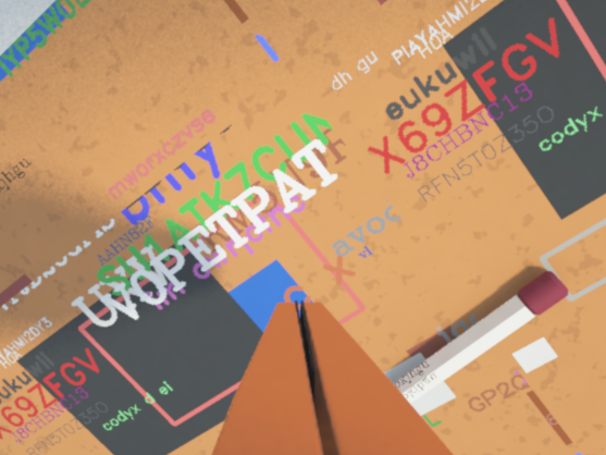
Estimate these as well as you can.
Q: Depth of the pencil @ (483, 334) from the viewer?
A: 18.7 cm.
Q: Of the point at (321, 233) and the point at (494, 454), which lies nearer to the camera?
A: The point at (321, 233).
Q: Determine whether the point at (63, 380) is positioned at a distance of less than 9.7 cm from the camera. Answer yes or no.
A: No.
Q: How far into the scene is the point at (405, 298), counting from the camera?
A: 19.2 cm.
Q: From the camera's viewpoint, is the point at (110, 427) closer in than the point at (385, 99)? Answer yes or no.
A: No.
